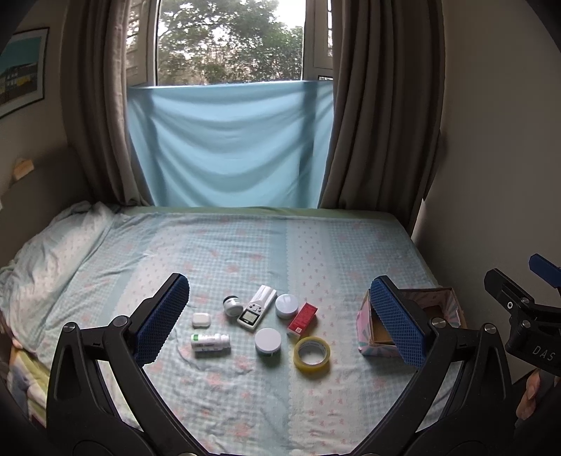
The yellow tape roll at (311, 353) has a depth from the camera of 50.2 cm.
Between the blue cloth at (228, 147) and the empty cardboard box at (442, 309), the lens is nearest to the empty cardboard box.
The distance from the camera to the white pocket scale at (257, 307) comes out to 61.0 cm.
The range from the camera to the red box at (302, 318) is 56.0 cm.
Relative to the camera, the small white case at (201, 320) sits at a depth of 56.0 cm.
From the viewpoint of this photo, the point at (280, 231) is 93.2 cm away.
